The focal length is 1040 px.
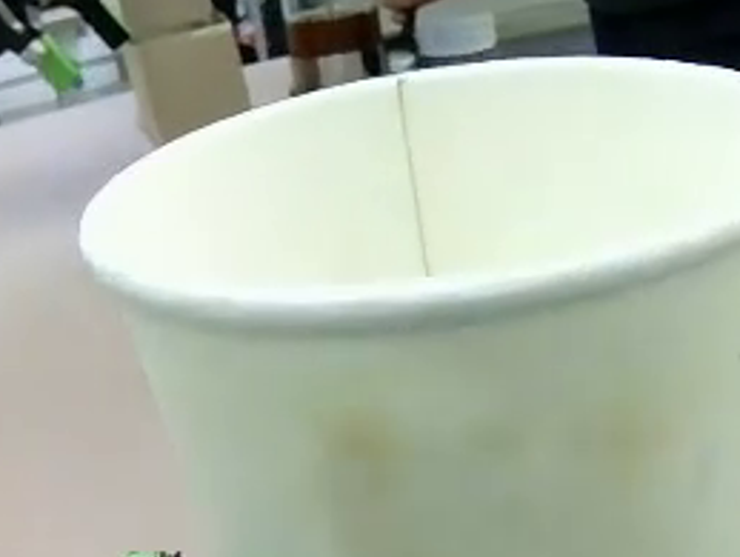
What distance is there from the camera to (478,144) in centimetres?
14.6

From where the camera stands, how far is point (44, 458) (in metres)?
0.403

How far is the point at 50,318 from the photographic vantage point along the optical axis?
1.773 feet

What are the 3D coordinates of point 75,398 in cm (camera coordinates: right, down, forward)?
(-13.1, 5.3, 45.0)

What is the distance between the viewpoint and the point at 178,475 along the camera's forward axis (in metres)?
0.376

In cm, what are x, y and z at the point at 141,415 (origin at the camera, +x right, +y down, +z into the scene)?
(-9.5, 5.7, 42.4)

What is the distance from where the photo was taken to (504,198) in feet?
0.482

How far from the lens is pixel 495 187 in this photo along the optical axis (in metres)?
0.147

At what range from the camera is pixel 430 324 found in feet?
0.250

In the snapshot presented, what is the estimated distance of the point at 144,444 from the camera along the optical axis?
401mm

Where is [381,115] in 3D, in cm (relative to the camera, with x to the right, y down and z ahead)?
(0.2, -2.3, 14.6)

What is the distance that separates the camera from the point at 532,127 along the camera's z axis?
14.2cm
